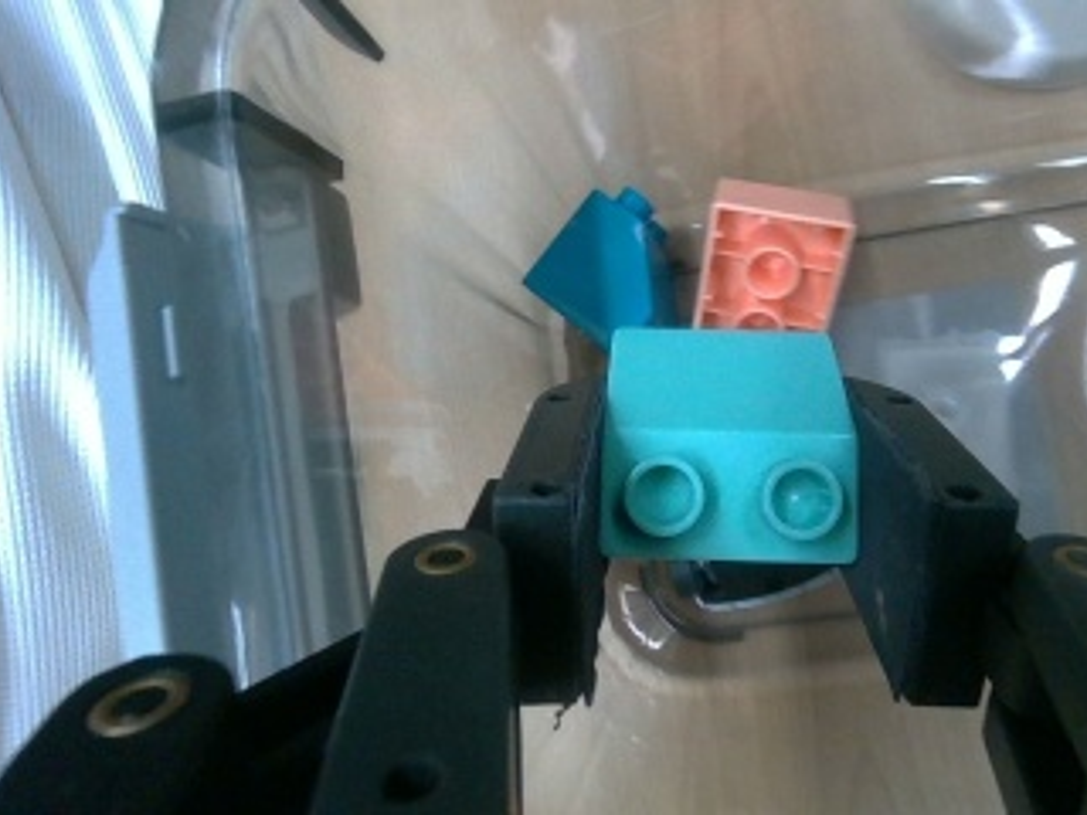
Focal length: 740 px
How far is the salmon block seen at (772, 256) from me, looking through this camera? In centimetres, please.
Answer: 17.0 cm
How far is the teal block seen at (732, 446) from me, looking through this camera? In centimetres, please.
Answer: 9.6 cm
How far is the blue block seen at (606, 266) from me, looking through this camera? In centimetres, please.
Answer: 16.9 cm
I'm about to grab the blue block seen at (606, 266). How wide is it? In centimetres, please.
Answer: 3.3 cm
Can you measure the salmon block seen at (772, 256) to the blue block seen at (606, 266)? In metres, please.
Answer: 0.038 m
